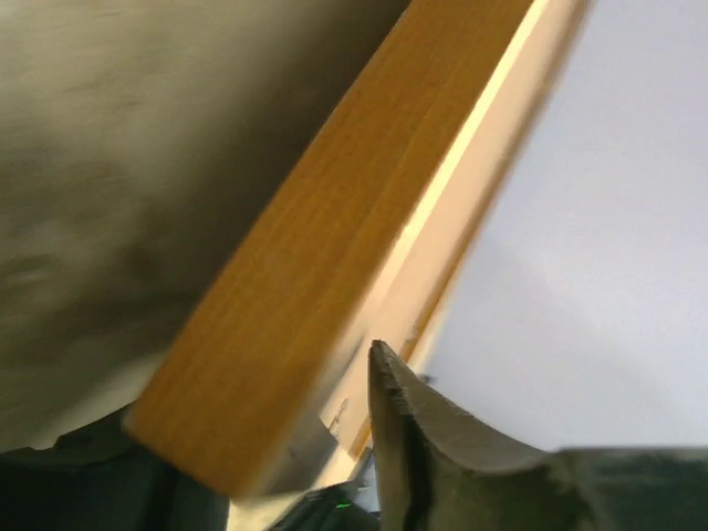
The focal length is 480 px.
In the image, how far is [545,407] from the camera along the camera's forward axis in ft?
1.981

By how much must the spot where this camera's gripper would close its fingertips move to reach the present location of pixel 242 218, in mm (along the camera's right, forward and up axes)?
(-22, 5, 41)

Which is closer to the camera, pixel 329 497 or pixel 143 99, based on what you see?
pixel 143 99

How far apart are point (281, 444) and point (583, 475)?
68 millimetres

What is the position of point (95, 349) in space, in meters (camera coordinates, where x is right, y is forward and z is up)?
(-0.066, 0.118, -0.021)

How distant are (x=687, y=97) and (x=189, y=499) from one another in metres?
0.626

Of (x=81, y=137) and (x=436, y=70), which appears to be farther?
(x=436, y=70)

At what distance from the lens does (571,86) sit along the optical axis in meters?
0.568

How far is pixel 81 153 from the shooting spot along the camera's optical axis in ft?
0.313

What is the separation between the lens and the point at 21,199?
0.088 meters

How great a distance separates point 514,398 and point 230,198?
1.871ft

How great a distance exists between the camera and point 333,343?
9.8 cm

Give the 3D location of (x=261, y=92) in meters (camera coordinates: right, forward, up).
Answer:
(-0.027, 0.137, 0.050)

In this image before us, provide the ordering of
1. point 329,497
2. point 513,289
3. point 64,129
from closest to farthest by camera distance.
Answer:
point 64,129, point 329,497, point 513,289

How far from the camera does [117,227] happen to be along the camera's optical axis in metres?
0.110

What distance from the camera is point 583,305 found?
0.578 m

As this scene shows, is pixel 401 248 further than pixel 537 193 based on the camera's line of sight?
No

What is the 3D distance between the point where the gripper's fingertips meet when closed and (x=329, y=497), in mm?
291

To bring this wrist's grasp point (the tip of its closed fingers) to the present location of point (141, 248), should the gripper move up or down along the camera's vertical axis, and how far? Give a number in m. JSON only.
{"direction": "up", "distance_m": 0.030}

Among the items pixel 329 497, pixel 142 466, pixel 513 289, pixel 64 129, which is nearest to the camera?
pixel 142 466

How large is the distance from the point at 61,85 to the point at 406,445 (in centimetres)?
9.0

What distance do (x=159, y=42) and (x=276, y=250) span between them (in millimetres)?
52

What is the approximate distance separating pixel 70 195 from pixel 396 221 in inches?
2.77

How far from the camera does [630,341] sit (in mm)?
560

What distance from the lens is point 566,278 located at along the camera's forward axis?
0.583 metres

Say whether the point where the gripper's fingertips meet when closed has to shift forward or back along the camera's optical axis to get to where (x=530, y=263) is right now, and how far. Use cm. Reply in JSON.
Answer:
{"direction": "forward", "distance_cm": 45.3}

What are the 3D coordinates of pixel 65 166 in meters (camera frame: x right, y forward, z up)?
(-0.059, 0.094, 0.020)
